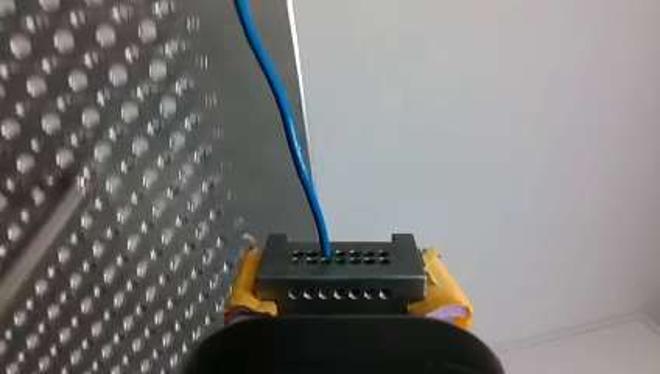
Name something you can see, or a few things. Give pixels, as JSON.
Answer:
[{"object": "blue cable", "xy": [291, 141]}]

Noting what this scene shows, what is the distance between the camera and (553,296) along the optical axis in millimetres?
1318

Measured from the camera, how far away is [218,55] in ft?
0.81

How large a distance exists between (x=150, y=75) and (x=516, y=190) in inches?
40.86

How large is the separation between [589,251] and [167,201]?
1274 mm

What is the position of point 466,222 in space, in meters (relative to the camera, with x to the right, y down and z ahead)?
(0.326, 0.053, 1.141)

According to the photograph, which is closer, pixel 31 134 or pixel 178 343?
pixel 31 134

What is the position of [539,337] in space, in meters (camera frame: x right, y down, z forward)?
(0.605, 0.400, 1.375)

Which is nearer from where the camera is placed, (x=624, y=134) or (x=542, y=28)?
(x=542, y=28)

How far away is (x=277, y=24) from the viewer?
0.807 feet

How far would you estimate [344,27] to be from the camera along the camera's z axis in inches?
32.26

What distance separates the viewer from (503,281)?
4.119ft

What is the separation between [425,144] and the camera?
1.01 meters

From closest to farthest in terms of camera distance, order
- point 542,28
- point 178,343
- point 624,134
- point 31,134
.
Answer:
1. point 31,134
2. point 178,343
3. point 542,28
4. point 624,134

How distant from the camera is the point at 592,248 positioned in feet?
4.15

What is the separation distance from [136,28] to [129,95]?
3.4cm

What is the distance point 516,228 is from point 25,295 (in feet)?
3.63

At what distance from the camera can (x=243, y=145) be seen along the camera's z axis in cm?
27.1
